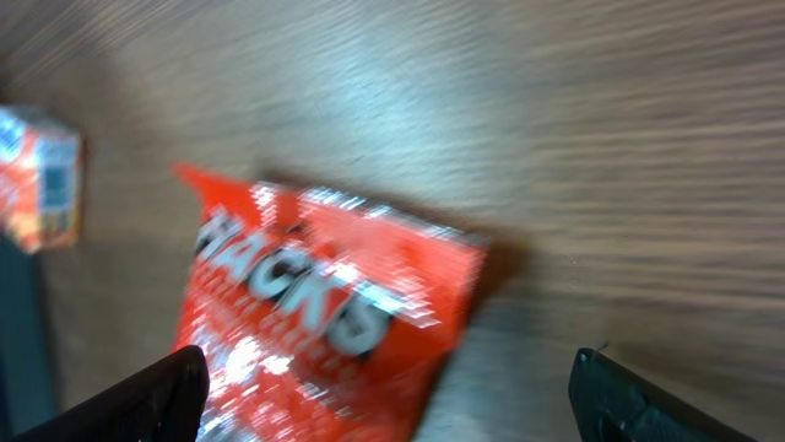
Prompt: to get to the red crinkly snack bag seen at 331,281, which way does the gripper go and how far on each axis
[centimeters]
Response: Left: 2 centimeters, up: 1 centimeter, forward: 3 centimeters

